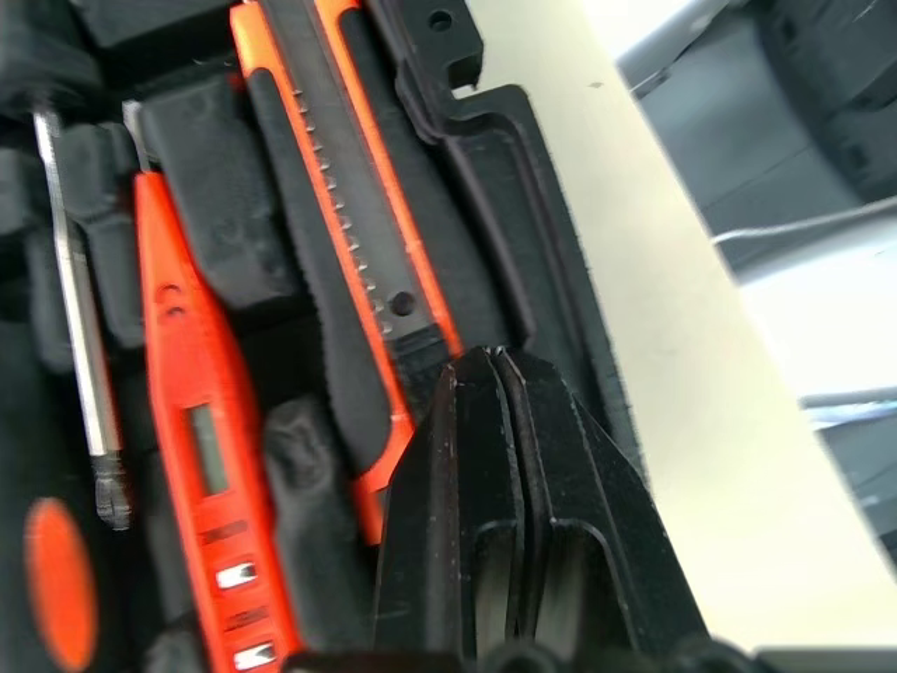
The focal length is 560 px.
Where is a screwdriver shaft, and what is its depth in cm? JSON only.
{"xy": [77, 316], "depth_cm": 11.0}
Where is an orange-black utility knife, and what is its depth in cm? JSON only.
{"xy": [358, 253], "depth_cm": 10.9}
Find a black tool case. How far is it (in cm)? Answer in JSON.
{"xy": [526, 211], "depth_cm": 10.3}
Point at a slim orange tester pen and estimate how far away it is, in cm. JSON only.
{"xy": [201, 449], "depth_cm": 10.4}
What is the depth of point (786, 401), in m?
0.122
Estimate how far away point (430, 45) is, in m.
0.106
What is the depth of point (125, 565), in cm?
10.9
